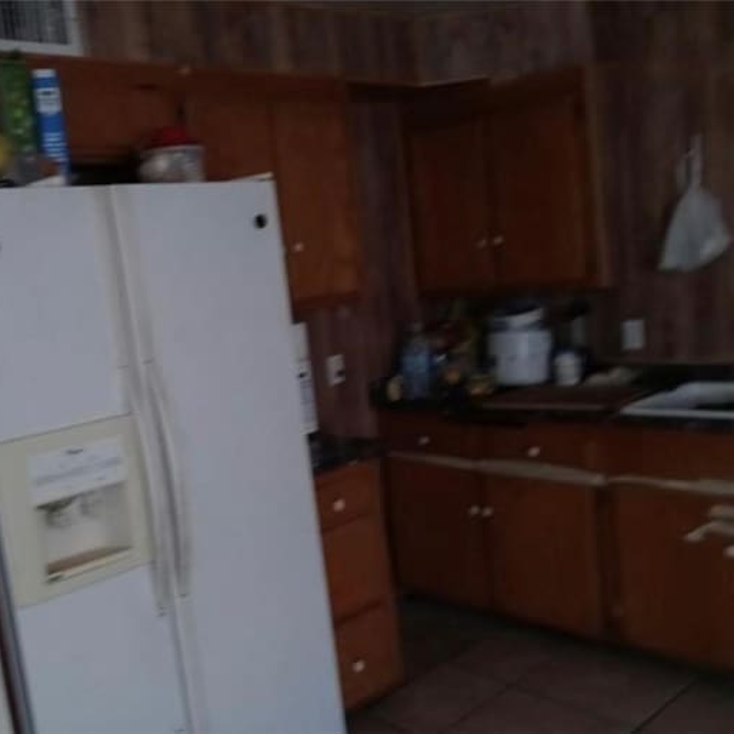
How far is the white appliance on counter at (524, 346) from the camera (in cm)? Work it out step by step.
Endpoints: (520, 308), (520, 386)
Physical span: about 30.8 cm
Apparent span = 386 - 308 = 78 px
Focal length: about 850 px
Depth = focal length * physical span / apparent span = 850 * 30.8 / 78 = 335.6 cm
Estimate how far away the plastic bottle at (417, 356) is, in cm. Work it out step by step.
Endpoints: (414, 323), (419, 398)
Physical span: about 30.9 cm
Apparent span = sqrt((419 - 414)^2 + (398 - 323)^2) = 75 px
Depth = focal length * physical span / apparent span = 850 * 30.9 / 75 = 350.2 cm
